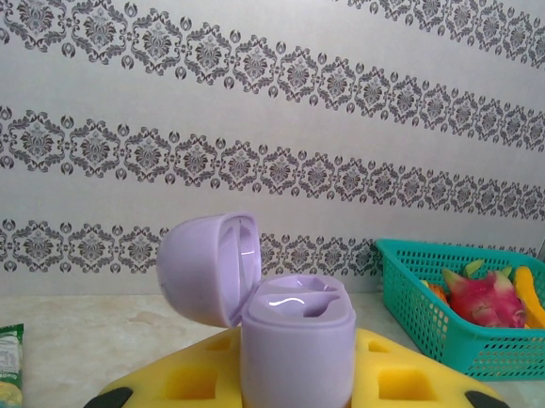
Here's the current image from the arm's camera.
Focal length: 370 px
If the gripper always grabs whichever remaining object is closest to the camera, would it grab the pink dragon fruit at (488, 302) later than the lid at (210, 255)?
yes
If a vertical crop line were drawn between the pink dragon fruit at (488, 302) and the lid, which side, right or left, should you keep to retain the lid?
left
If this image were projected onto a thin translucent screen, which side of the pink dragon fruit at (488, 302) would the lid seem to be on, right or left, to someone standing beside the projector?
left
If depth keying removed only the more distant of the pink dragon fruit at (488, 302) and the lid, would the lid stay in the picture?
yes
